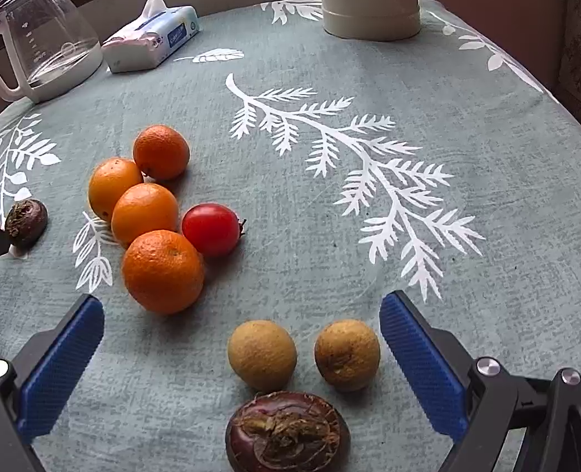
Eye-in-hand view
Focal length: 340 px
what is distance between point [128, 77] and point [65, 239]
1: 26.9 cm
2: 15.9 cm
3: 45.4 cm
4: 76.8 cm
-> 1: 26.9 cm
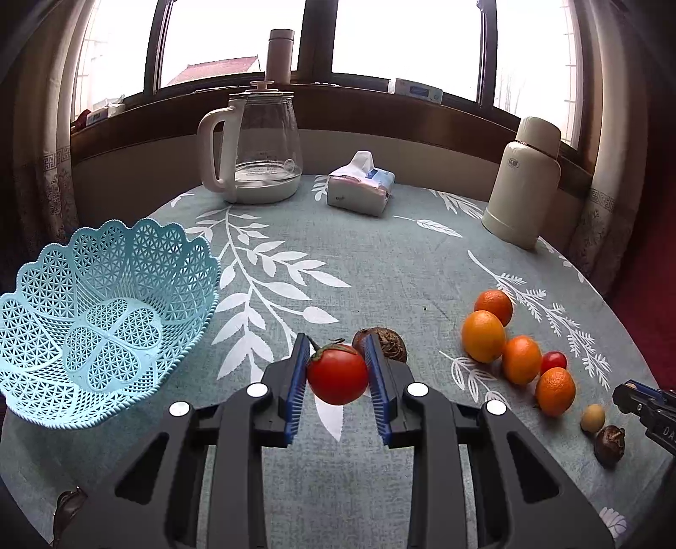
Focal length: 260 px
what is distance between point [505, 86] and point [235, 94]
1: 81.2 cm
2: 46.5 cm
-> 1: 81.2 cm
